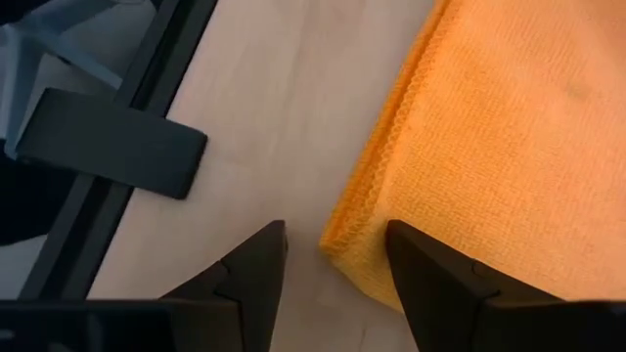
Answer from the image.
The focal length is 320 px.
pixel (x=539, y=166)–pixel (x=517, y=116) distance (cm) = 2.0
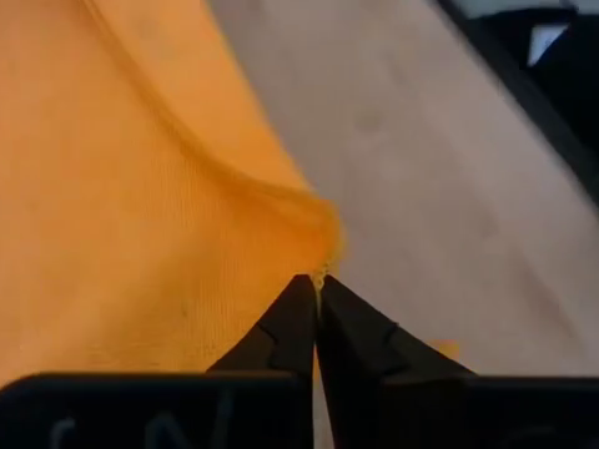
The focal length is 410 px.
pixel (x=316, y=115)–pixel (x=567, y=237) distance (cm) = 13.1
